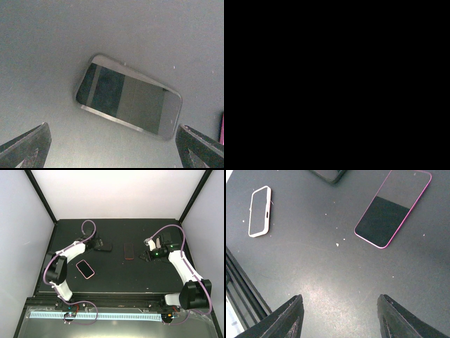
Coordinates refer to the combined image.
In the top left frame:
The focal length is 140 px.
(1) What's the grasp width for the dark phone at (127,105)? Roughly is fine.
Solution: For the dark phone at (127,105), the width is 0.08 meters.
